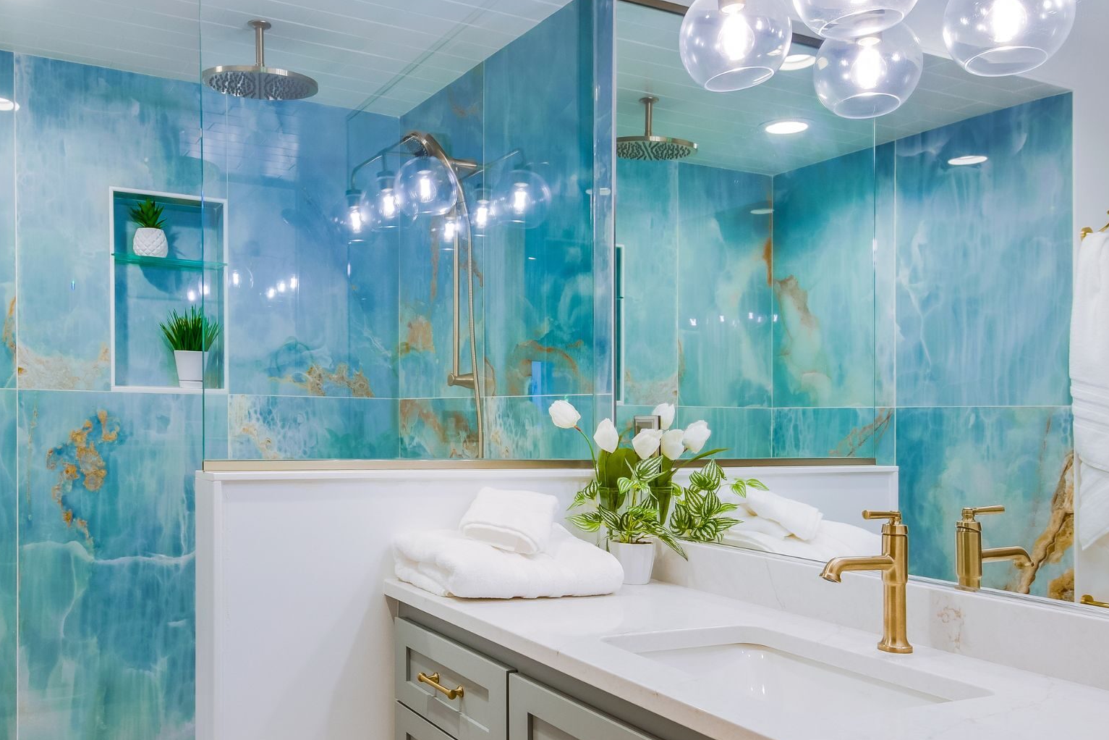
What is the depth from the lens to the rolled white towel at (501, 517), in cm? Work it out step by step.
Edge pixels: (462, 517), (549, 538)
True size across the view ≈ 18.8 cm
Size in pixels = √((549 - 462)² + (538 - 517)²) = 89 px
Focal length ≈ 990 px
Depth = focal length × true size / size in pixels = 990 × 18.8 / 89 = 209.1 cm
